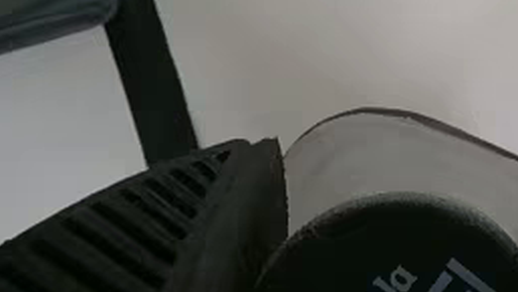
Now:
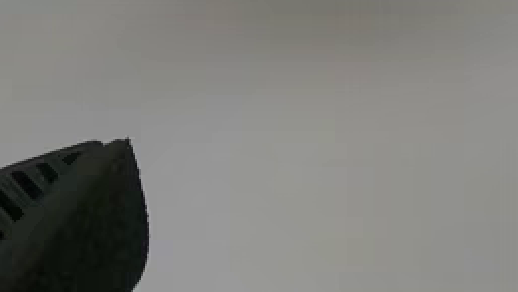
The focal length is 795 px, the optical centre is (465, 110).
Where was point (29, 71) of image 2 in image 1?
out of view
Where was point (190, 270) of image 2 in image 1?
out of view
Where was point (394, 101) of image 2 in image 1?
out of view
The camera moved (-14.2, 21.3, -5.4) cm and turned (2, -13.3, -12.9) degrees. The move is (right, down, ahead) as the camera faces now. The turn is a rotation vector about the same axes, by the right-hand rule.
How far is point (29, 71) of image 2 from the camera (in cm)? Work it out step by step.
Same point in image 1: out of view, so can't triangulate
Depth by eye ≈ 32.3 cm
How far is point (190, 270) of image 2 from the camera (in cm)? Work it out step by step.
Same point in image 1: out of view, so can't triangulate
Depth by eye ≈ 30.4 cm
